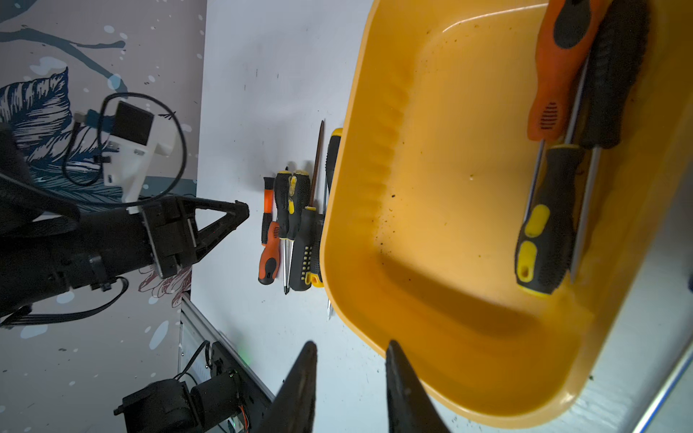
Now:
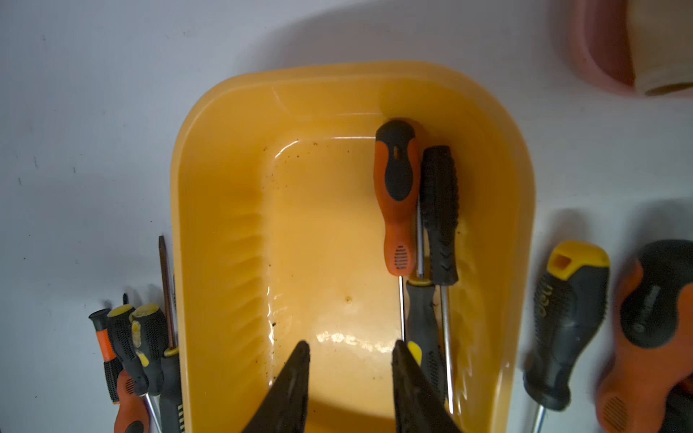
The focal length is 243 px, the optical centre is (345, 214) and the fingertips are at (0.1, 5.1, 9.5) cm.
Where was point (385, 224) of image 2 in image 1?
[538, 85]
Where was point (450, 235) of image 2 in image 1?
[622, 90]
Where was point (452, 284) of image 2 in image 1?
[608, 147]
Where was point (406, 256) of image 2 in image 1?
[556, 114]
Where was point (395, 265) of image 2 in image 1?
[539, 125]
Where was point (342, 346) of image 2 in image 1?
[454, 221]
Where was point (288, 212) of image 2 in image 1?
[433, 95]
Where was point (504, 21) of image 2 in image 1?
out of view
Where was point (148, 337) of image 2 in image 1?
[298, 192]
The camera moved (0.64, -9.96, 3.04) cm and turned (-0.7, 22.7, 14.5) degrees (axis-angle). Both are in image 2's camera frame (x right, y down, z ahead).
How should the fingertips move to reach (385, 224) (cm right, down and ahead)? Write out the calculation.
Match in image 1: (538, 85)
Lens distortion: small
Without the rotation = (538, 85) rotated by (0.7, -22.7, -14.5) degrees = (385, 77)
Disparity in y = 77 - 224 = -147 px
Pixels from centre = 77 - 214 = -137 px
Depth = (focal length · move down - pixels from centre · move ahead) / disparity = (243 · (-9.96) - (-137) · 3.04) / (-147) = (-2420.28 - (-416.48)) / (-147) = -2003.8 / (-147) = 13.6 cm
Right of the camera = (x - centre x) · depth / focal length = (385 - 345) · 13.6 / 243 = 2.2 cm
Down from the camera = (y - centre y) · depth / focal length = (224 - 214) · 13.6 / 243 = 0.6 cm
Offset = (right, down, depth) - fingertips = (2.2, 0.6, 13.6) - (0.1, 5.1, 9.5) = (2.1, -4.5, 4.1) cm
If I closed now, would that point be between the fingertips? no
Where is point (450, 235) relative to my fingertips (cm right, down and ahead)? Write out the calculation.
Match in image 1: (622, 90)
Lens distortion: small
Without the rotation = (622, 90) rotated by (0.7, -22.7, -14.5) degrees = (438, 79)
Disparity in y = 79 - 235 = -156 px
Pixels from centre = 79 - 214 = -135 px
Depth = (focal length · move down - pixels from centre · move ahead) / disparity = (243 · (-9.96) - (-135) · 3.04) / (-156) = (-2420.28 - (-410.4)) / (-156) = -2009.88 / (-156) = 12.9 cm
Right of the camera = (x - centre x) · depth / focal length = (450 - 345) · 12.9 / 243 = 5.6 cm
Down from the camera = (y - centre y) · depth / focal length = (235 - 214) · 12.9 / 243 = 1.1 cm
Offset = (right, down, depth) - fingertips = (5.6, 1.1, 12.9) - (0.1, 5.1, 9.5) = (5.5, -4.0, 3.4) cm
If I closed now, would that point be between the fingertips? no
